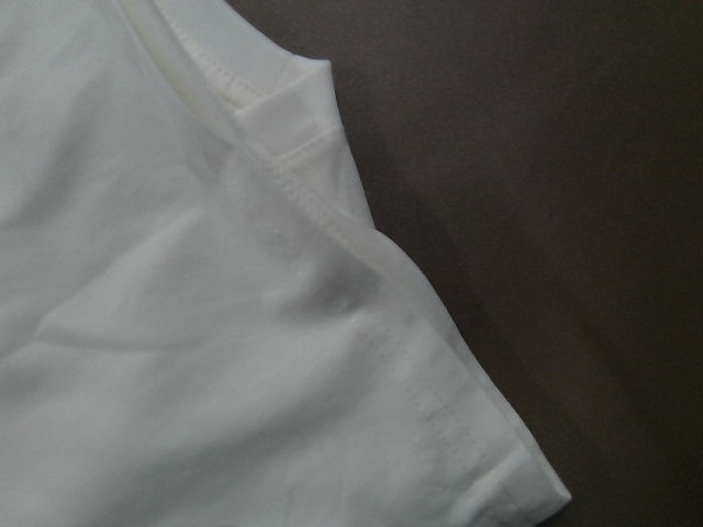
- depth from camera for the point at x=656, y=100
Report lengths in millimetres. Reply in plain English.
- The depth is 169 millimeters.
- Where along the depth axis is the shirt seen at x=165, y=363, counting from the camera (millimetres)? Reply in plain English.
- The depth is 167 millimeters.
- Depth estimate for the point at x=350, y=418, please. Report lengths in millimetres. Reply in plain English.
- 165 millimeters from the camera.
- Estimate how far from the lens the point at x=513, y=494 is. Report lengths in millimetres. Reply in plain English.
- 162 millimeters or so.
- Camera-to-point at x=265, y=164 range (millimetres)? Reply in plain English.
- I'd estimate 161 millimeters.
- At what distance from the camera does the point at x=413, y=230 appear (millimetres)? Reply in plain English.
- It's 172 millimeters away.
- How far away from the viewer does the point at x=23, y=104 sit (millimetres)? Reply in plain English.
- Around 172 millimeters.
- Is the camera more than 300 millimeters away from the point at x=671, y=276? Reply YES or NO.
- NO
